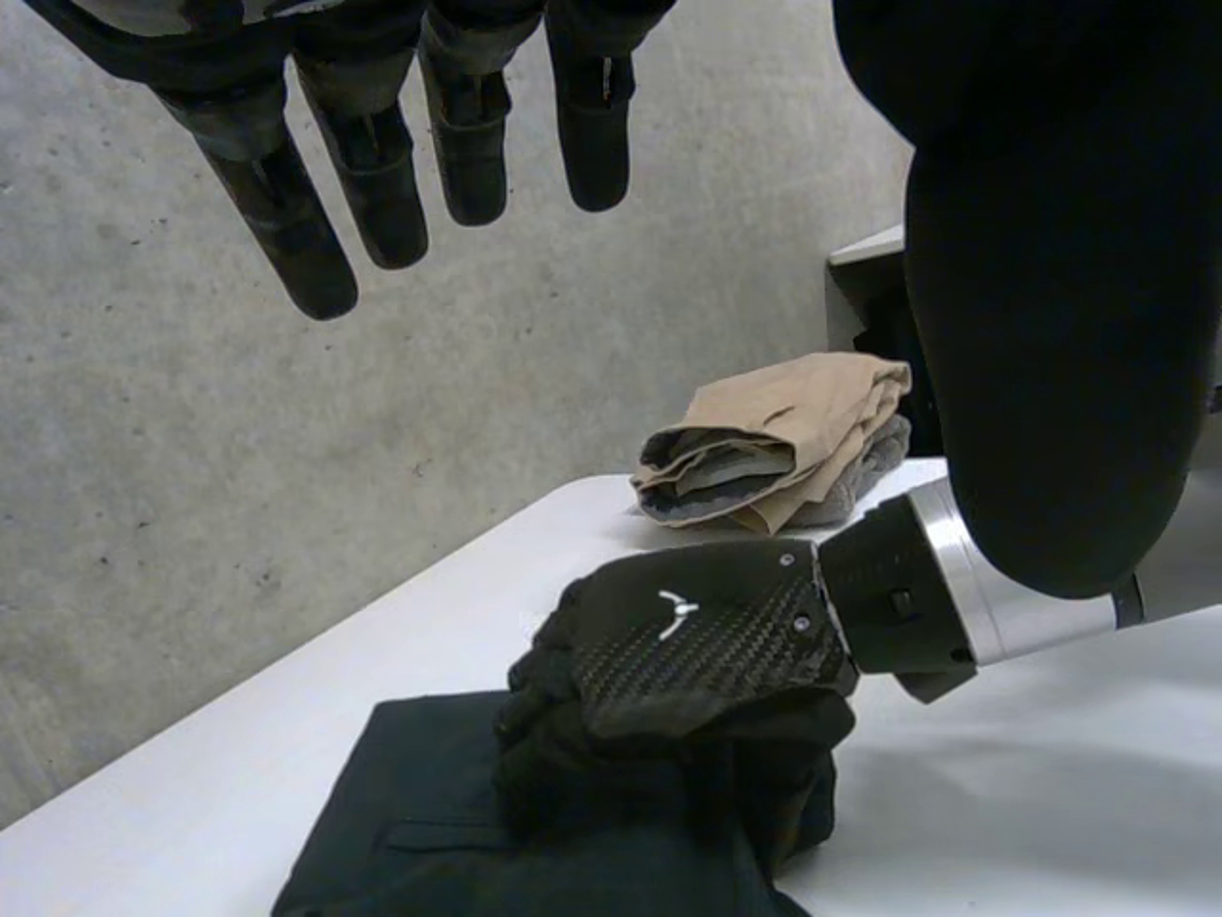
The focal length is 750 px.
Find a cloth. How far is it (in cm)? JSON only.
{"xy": [766, 440], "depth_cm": 58.1}
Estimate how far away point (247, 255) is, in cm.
70.2
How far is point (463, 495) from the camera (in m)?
0.892
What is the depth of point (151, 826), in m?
0.491
